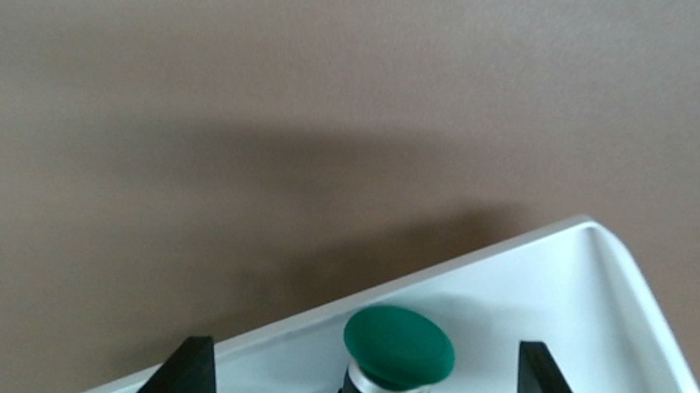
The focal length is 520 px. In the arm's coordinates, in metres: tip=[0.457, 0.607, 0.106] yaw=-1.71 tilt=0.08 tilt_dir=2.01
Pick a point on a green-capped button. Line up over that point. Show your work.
Green-capped button: at (399, 349)
Where the gripper would land: (378, 324)
Gap right in the image ≈ 0.007 m
Gap up in the image ≈ -0.007 m
Image right, in the arm's axes = (cos(yaw), sin(yaw)) = (cos(-1.71), sin(-1.71)) = (-0.139, -0.990)
Image up, in the arm's axes = (-sin(yaw), cos(yaw)) = (0.990, -0.139)
Move = gap right * image right + gap up * image up = 0.007 * (-0.139, -0.990) + (-0.007) * (0.990, -0.139) = (-0.008, -0.006) m
New position = tip + move = (0.457, 0.607) + (-0.008, -0.006) = (0.449, 0.601) m
Length of the move = sqrt((-0.008)^2 + (-0.006)^2) = 0.010 m
Lined up to begin with (within 0.02 m)? 0.010 < 0.02, so yes
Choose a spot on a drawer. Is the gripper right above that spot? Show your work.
Drawer: at (603, 304)
Where the gripper would land: (378, 324)
Gap right in the image ≈ 0.082 m
Gap up in the image ≈ 0.002 m
Image right, in the arm's axes = (cos(yaw), sin(yaw)) = (cos(-1.71), sin(-1.71)) = (-0.139, -0.990)
Image up, in the arm's axes = (-sin(yaw), cos(yaw)) = (0.990, -0.139)
Move = gap right * image right + gap up * image up = 0.082 * (-0.139, -0.990) + 0.002 * (0.990, -0.139) = (-0.009, -0.081) m
New position = tip + move = (0.457, 0.607) + (-0.009, -0.081) = (0.448, 0.526) m
Length of the move = sqrt((-0.009)^2 + (-0.081)^2) = 0.081 m
Lined up (within 0.02 m)? 0.081 >= 0.02, so no
